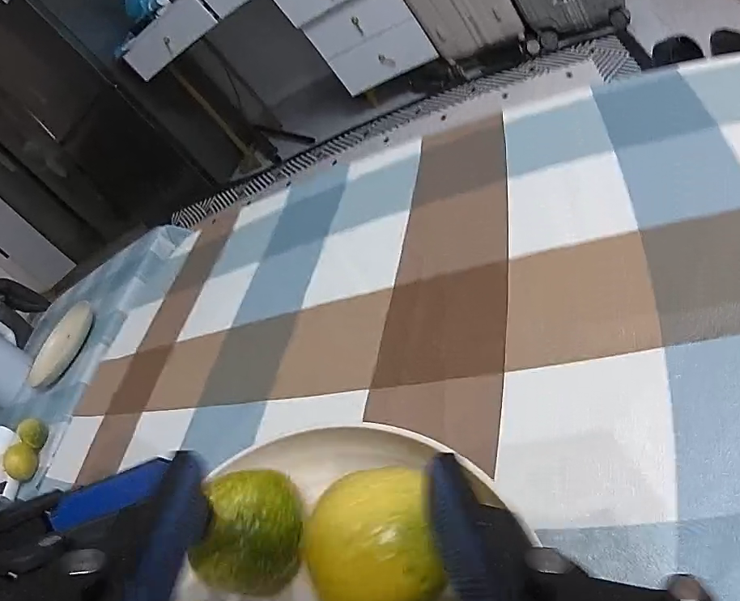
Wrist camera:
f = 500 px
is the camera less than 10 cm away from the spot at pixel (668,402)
no
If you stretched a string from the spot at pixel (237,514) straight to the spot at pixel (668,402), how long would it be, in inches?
6.1 in
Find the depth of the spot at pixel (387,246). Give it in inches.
12.1 in
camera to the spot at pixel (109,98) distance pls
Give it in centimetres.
193.0 cm
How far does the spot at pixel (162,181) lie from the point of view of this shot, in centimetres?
228.9 cm
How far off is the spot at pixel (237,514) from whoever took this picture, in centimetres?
14.9 cm
